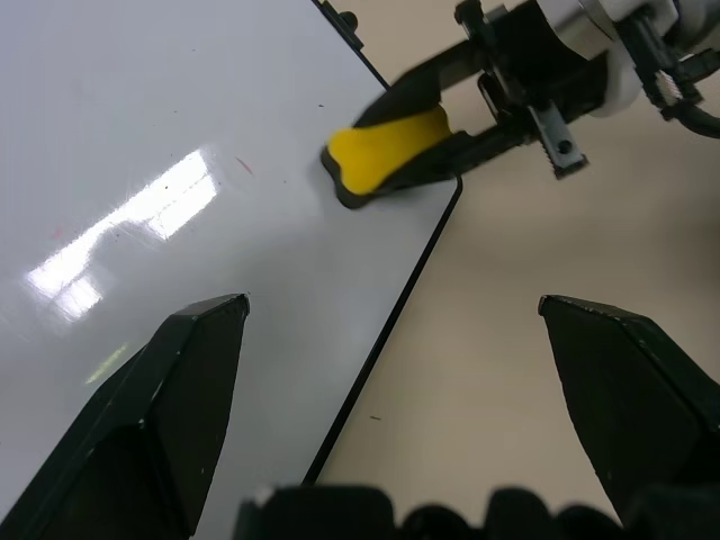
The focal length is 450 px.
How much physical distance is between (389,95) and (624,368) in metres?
0.163

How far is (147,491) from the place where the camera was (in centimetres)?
6.3

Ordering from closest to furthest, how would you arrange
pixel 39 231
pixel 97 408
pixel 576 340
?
pixel 97 408 → pixel 576 340 → pixel 39 231

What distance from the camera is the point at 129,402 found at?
6.0cm

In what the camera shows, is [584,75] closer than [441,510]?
No

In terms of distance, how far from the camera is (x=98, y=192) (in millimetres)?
159

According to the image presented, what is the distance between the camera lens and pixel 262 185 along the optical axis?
7.99 inches

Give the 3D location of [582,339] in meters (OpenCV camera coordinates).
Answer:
(0.043, 0.013, 0.086)

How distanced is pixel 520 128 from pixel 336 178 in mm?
83

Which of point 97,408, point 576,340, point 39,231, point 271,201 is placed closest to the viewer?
point 97,408

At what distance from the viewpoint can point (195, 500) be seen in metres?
0.070

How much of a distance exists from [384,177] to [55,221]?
0.129 metres

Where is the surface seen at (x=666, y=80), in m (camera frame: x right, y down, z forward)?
(0.108, -0.068, 0.154)

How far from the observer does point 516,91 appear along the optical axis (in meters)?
0.182

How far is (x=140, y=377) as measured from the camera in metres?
0.064

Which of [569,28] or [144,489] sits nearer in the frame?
[144,489]

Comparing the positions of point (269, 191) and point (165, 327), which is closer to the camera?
point (165, 327)

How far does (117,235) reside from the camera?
160 millimetres

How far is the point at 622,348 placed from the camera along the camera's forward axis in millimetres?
73

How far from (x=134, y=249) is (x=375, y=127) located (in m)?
0.115

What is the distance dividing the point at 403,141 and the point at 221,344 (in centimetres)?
14.9

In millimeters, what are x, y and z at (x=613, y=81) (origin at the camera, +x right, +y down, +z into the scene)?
(101, -76, 175)
